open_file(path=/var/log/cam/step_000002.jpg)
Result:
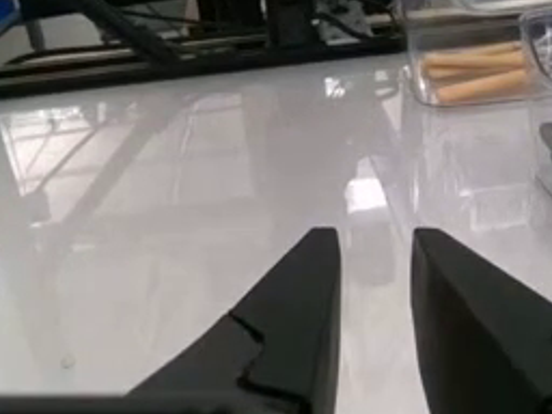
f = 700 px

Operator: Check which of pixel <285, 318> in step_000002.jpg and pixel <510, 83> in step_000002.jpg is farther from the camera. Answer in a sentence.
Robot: It would be pixel <510, 83> in step_000002.jpg.
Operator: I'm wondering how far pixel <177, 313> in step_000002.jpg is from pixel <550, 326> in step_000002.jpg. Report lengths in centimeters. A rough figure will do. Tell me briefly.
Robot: Roughly 32 cm in a straight line.
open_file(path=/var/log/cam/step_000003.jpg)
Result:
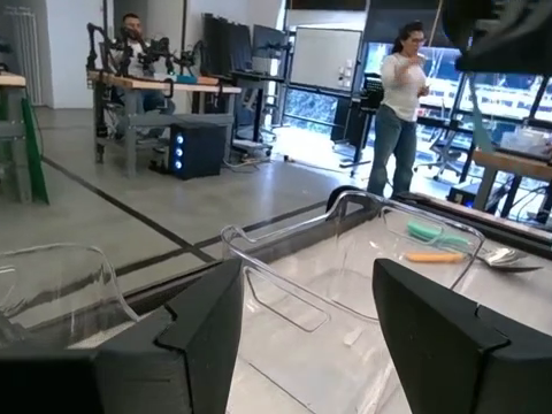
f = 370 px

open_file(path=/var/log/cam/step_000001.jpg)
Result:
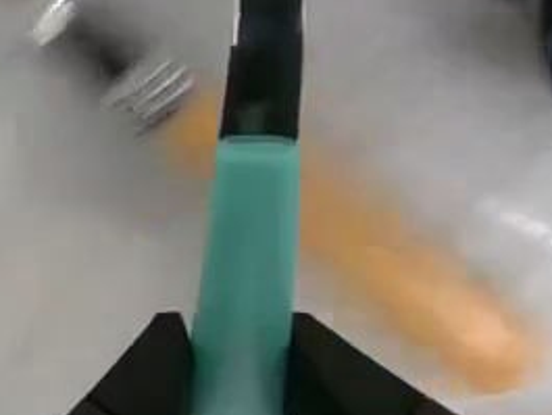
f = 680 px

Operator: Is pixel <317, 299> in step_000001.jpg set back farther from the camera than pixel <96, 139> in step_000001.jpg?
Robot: Yes.
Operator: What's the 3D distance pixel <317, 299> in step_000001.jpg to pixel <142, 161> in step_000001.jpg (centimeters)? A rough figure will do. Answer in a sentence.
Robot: That's roughly 5 cm.
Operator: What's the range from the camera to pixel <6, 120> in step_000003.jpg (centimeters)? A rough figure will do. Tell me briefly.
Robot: Maybe 191 cm.
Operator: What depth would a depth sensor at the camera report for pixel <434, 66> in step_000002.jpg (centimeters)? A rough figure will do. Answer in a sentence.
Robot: It's about 66 cm away.
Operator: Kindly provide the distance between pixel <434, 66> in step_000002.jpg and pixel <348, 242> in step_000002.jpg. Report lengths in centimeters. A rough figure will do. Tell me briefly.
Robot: Straight line: 31 cm.
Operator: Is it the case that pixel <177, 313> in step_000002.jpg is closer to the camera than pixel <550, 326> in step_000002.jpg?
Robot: No.
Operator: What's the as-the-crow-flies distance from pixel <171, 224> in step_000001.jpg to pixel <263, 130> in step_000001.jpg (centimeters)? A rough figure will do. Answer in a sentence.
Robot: My estimate is 4 cm.
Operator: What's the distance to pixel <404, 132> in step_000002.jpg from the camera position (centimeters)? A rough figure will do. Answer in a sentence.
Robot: The depth is 55 cm.
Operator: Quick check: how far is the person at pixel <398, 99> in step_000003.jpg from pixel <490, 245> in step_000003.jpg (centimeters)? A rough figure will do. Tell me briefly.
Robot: approx 222 cm
